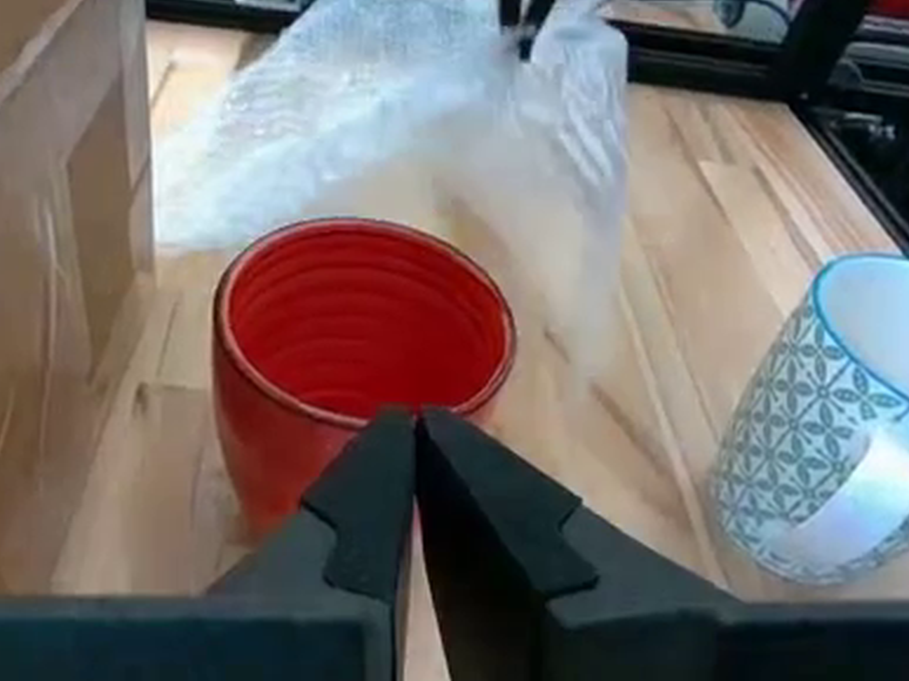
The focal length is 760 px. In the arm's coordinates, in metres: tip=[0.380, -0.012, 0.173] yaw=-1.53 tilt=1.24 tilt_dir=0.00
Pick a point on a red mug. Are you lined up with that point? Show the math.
Red mug: at (362, 334)
Where the gripper would land if lowered vertically: below the image
Gap right in the image ≈ 0.007 m
Gap up in the image ≈ 0.128 m
Image right, in the arm's axes = (cos(yaw), sin(yaw)) = (cos(-1.53), sin(-1.53)) = (0.041, -0.999)
Image up, in the arm's axes = (-sin(yaw), cos(yaw)) = (0.999, 0.041)
Move = gap right × image right + gap up × image up = 0.007 × (0.041, -0.999) + 0.128 × (0.999, 0.041) = (0.128, -0.002) m
New position = tip + move = (0.380, -0.012) + (0.128, -0.002) = (0.508, -0.014) m
Distance to move = √(0.128² + (-0.002)²) = 0.128 m
Lined up (within 0.02 m)? 0.128 ≥ 0.02, so no
